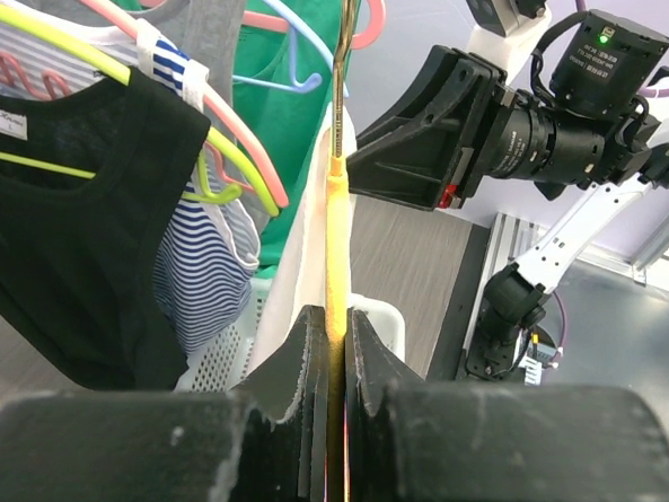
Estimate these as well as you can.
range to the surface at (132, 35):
27.6 cm
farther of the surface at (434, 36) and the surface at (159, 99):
the surface at (434, 36)
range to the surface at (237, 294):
46.8 cm
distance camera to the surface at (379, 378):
8.5 cm
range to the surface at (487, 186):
92.1 cm
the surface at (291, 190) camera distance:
70.6 cm
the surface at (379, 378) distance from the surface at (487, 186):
90.6 cm
